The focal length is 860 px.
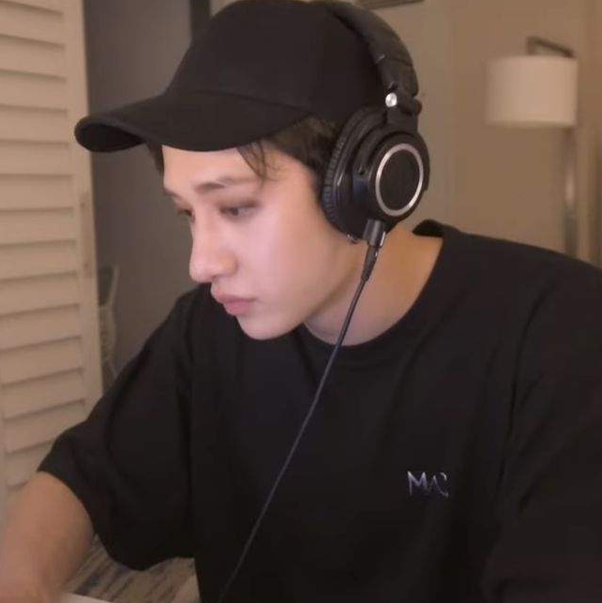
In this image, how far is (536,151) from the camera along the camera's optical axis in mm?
2700

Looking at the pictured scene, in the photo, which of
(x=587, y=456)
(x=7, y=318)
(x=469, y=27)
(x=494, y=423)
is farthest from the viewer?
(x=469, y=27)

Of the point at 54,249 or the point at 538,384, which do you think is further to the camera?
the point at 54,249

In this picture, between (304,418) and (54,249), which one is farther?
(54,249)

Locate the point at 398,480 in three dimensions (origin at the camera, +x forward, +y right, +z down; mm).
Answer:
(894, 100, 185)

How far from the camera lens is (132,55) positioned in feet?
9.09

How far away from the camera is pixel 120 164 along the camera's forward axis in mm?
2862

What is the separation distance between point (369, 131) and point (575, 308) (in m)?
0.26

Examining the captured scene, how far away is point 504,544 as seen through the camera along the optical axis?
0.71 metres

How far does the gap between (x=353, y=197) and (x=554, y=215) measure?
2073 mm

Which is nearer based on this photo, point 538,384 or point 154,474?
point 538,384

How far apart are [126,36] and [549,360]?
2.33m

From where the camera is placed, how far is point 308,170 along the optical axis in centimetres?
79

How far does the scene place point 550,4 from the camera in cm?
265

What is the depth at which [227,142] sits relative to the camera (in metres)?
0.72

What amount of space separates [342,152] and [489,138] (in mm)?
2040

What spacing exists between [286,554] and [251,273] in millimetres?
344

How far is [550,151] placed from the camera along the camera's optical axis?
2704 millimetres

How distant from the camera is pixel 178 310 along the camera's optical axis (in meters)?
1.07

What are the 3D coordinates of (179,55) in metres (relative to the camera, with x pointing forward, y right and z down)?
(2.65, -0.37, -0.76)

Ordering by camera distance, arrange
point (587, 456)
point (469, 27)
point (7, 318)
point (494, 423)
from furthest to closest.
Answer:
point (469, 27), point (7, 318), point (494, 423), point (587, 456)

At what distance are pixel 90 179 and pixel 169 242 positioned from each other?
2.26ft

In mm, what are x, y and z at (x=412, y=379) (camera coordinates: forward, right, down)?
(890, 115, 80)
